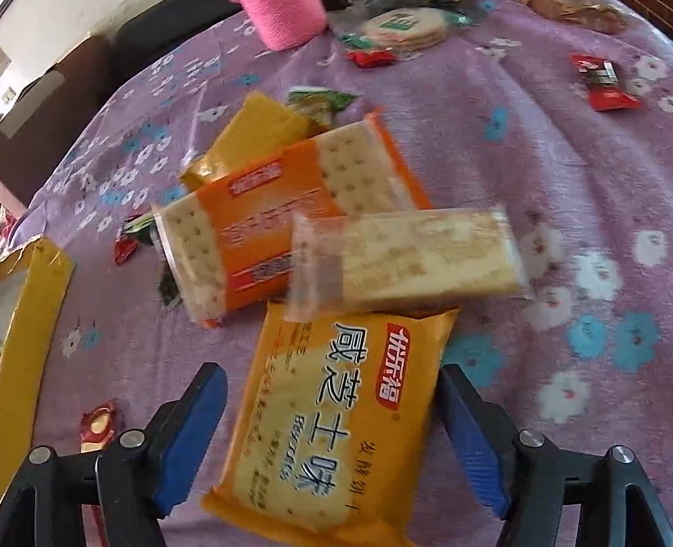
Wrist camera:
Which is nearer to the camera, would you say: the yellow cracker pack at pixel (336,426) or the surface at (245,299)? -> yellow cracker pack at pixel (336,426)
From this vantage point, how far off is the orange cracker pack at pixel (285,221)? I need it in meters. Number only. -> 0.145
How far does the surface at (476,187) lie from the point of view of this shot? I need it in meters. Number only. -> 0.157
Can you measure the yellow cracker pack at pixel (336,426) to the surface at (279,374)? I need it in meters. Number only. -> 0.025
Guess how far the surface at (330,340) is from the lens. I need it in meters. Number only. -> 0.113
Work out how far the surface at (537,376) is from the camera's viewpoint. I need it in meters. Number only. -> 0.108
Which sits in front relative to the camera, the surface at (499,228) or the surface at (60,295)? -> surface at (499,228)
Give an estimate of the distance between the surface at (476,187) and the orange cracker pack at pixel (285,221). I need it in meters. Number only. -> 0.093
